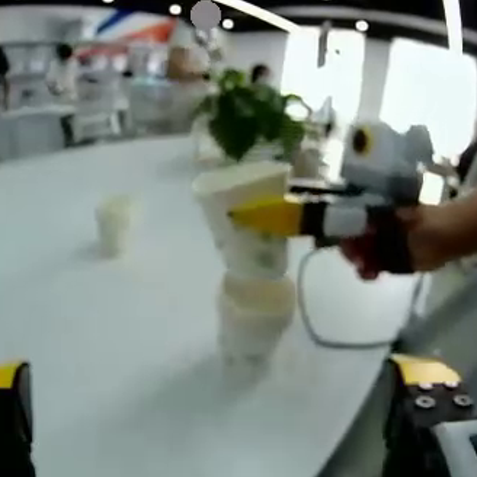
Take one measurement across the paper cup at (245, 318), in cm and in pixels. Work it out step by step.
Physical size ≈ 6.6 cm
Opposite edges: (219, 318), (291, 320)
Apparent size = √((291 − 219)² + (320 − 318)²) = 72 px
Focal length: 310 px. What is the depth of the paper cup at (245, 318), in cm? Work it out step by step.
Distance from the camera = focal length × physical size / apparent size = 310 × 6.6 / 72 = 28.4 cm
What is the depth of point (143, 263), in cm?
50.0
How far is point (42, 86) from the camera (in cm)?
480.9
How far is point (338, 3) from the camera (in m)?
4.248
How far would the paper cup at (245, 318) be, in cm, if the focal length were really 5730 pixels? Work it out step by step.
Distance from the camera = focal length × physical size / apparent size = 5730 × 6.6 / 72 = 525.2 cm
